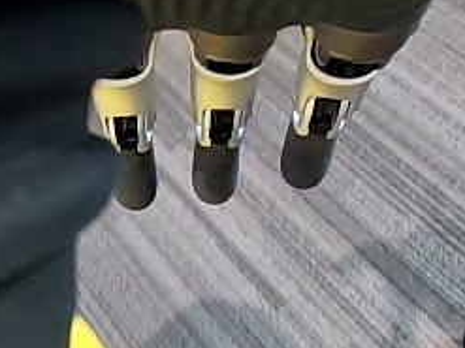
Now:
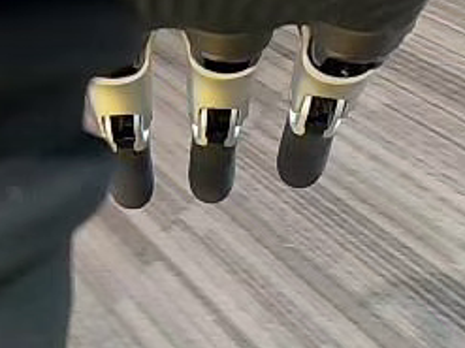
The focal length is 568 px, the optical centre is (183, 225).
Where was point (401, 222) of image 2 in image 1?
[417, 151]
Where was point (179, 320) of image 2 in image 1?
[179, 240]
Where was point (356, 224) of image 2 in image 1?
[370, 151]
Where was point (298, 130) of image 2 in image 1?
on the gripper
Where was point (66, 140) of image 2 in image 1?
on the gripper
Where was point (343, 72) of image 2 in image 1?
on the gripper
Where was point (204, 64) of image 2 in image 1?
on the gripper
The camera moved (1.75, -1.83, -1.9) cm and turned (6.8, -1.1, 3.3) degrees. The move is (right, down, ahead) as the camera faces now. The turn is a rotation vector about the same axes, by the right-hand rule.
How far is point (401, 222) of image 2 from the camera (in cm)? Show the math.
Match in image 1: (417, 151)
Lens distortion: small
Corrected for the turn = (417, 151) rotated by (-6.8, 1.1, -3.3) degrees = (425, 205)
Disparity in x = 425 - 401 = 24 px
Pixels from centre = 425 - 183 = 242 px
Depth = (focal length · move right - pixels from centre · move ahead) / disparity = (568 · 1.75 - 242 · (-1.9)) / 24 = (994 - (-459.8)) / 24 = 1453.8 / 24 = 60.6 cm
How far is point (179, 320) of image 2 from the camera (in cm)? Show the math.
Match in image 1: (179, 240)
Lens distortion: small
Corrected for the turn = (179, 240) rotated by (-6.8, 1.1, -3.3) degrees = (193, 308)
Disparity in x = 193 - 179 = 14 px
Pixels from centre = 193 - 183 = 10 px
Depth = (focal length · move right - pixels from centre · move ahead) / disparity = (568 · 1.75 - 10 · (-1.9)) / 14 = (994 - (-19)) / 14 = 1013 / 14 = 72.4 cm
